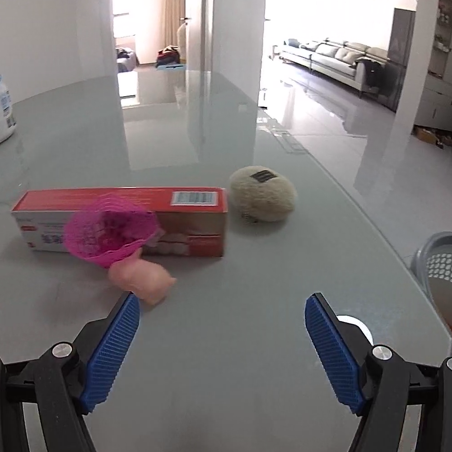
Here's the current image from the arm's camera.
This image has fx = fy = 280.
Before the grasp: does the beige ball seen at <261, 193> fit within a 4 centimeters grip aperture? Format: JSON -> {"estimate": false}
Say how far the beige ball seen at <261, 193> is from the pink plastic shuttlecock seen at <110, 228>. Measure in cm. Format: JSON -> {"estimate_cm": 14.2}
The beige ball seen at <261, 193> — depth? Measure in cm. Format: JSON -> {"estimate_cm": 26.3}
